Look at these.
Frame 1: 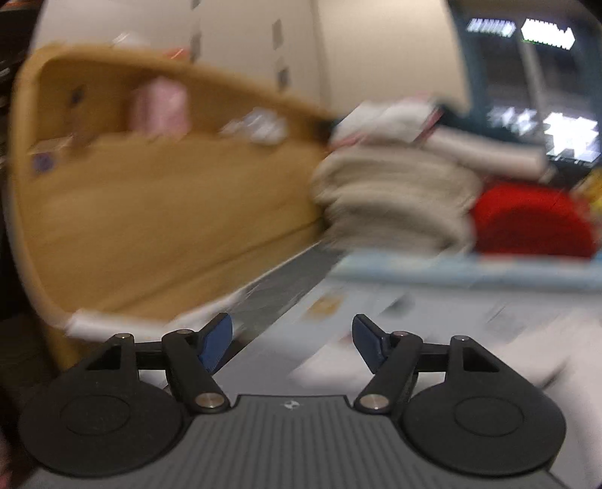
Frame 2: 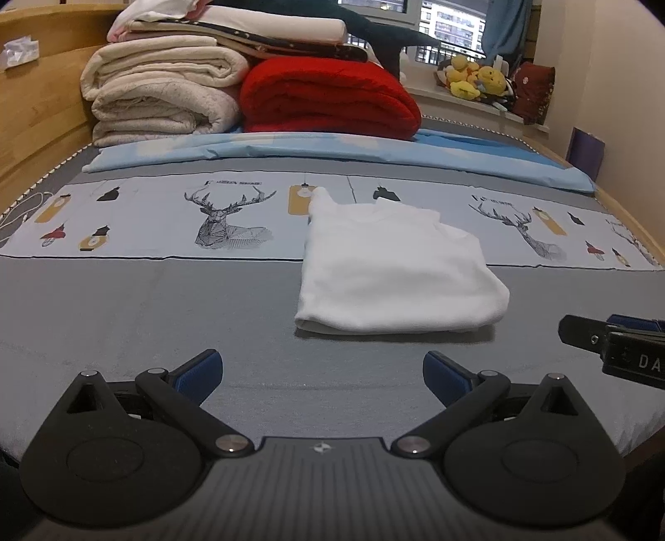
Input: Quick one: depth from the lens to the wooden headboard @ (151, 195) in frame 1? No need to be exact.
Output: 502 millimeters
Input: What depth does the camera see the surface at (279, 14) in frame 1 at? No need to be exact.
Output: 1007 millimeters
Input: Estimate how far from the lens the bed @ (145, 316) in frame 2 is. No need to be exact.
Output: 347 millimeters
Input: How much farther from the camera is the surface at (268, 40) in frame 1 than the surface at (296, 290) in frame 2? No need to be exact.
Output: 555 millimeters
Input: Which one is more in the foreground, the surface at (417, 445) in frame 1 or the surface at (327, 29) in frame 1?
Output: the surface at (417, 445) in frame 1
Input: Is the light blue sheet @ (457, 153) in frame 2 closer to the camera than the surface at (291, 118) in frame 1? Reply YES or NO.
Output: YES
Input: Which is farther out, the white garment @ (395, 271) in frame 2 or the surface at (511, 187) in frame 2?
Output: the surface at (511, 187) in frame 2
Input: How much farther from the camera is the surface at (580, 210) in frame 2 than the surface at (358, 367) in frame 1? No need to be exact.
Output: 363 millimeters
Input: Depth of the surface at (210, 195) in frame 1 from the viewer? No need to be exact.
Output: 642 millimeters
